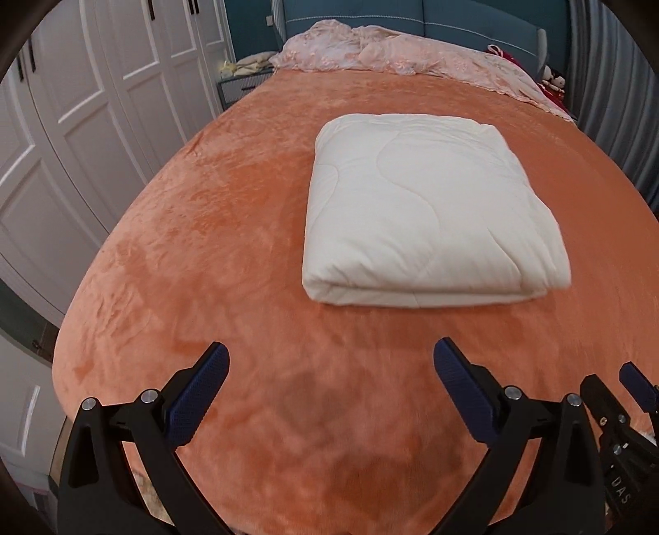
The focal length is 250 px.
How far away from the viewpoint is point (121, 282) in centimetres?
27.7

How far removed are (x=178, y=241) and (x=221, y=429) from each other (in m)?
0.253

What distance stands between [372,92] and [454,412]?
86.4cm

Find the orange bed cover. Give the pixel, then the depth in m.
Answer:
(213, 231), 0.316 m

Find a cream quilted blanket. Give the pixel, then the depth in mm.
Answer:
(424, 206), 181 mm

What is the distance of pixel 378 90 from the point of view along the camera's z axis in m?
0.702

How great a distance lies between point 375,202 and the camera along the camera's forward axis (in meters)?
0.195

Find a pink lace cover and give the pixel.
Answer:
(396, 58)

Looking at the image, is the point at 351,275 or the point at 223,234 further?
the point at 223,234

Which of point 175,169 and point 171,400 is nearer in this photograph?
point 171,400

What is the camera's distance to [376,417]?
17.4 centimetres

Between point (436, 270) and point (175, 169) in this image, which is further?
point (175, 169)

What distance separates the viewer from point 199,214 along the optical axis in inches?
13.52

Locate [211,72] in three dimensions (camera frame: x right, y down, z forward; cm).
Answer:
(-81.3, -138.2, 125.1)

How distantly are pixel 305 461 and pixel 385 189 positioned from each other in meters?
0.229

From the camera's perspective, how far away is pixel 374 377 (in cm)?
19.7

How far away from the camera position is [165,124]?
1.016 m

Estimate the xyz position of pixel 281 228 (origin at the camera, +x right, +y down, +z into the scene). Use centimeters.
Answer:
(-5.7, -5.0, 31.2)

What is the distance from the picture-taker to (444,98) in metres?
0.662

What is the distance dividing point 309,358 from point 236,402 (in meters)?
0.076
